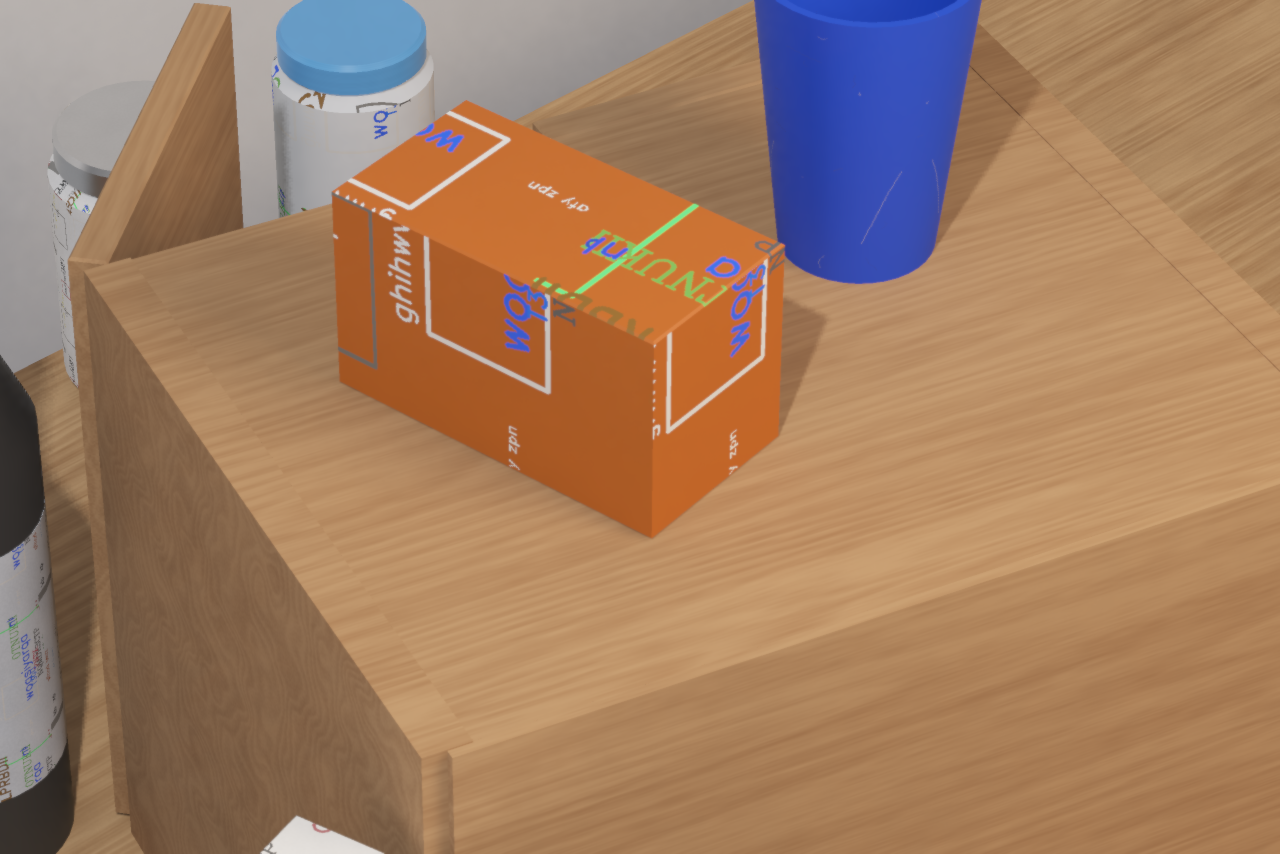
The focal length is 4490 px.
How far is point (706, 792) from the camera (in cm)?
138.1
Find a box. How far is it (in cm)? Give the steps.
Location: (559, 315)
Edges: (333, 216), (778, 418)
Span in pixels = sqrt((778 - 333)**2 + (418 - 216)**2) = 489 px
Real span ~ 15.5 cm
Depth = focal length * real span / span in pixels = 4490 * 15.5 / 489 = 142.3 cm
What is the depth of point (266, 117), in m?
2.252
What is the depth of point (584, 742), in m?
1.343
